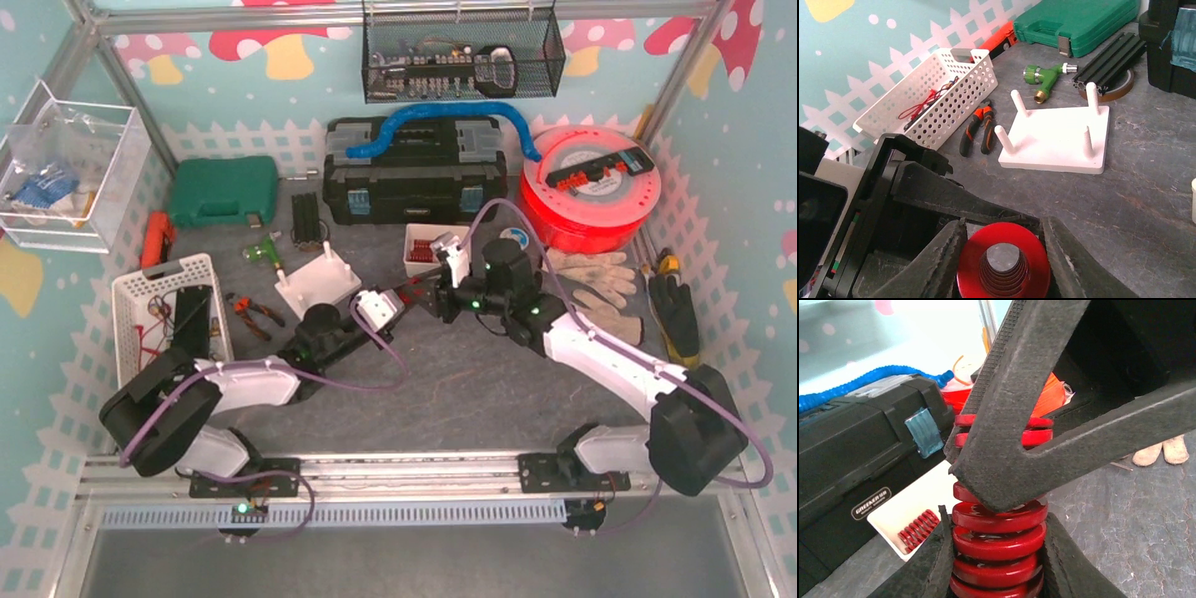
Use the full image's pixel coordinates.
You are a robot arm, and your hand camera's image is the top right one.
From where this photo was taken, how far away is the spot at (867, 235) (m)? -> 0.121
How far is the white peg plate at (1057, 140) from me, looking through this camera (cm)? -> 37.6
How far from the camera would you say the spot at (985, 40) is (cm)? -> 68.6
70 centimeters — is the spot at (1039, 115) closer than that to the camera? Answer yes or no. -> yes
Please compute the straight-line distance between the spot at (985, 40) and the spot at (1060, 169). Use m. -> 0.491
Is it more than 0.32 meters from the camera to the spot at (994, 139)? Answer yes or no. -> yes
